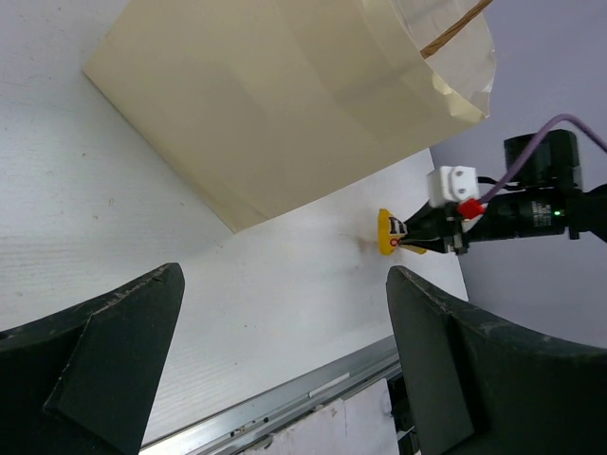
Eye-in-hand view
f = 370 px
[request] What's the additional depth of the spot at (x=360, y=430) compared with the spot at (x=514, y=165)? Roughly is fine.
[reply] 61 millimetres
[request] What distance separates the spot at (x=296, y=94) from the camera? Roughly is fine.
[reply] 225 millimetres
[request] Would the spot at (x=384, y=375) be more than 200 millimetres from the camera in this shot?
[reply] yes
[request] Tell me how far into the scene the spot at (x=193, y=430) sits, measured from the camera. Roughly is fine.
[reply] 326 millimetres
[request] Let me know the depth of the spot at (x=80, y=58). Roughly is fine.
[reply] 333 millimetres
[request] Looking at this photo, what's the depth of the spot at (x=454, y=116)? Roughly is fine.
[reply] 213 millimetres
